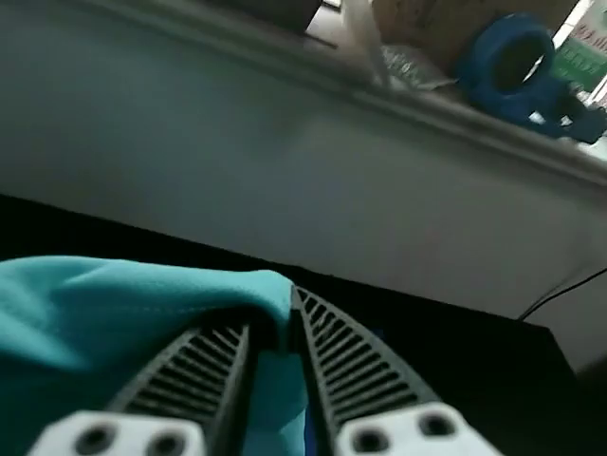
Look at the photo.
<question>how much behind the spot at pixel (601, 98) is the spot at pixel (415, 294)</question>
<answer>Approximately 14.0cm</answer>
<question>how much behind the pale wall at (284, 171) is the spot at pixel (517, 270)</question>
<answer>Approximately 8.0cm</answer>
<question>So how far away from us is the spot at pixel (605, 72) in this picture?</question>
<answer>Approximately 46.8cm</answer>
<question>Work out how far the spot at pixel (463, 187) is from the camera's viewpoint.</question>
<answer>Approximately 50.0cm</answer>
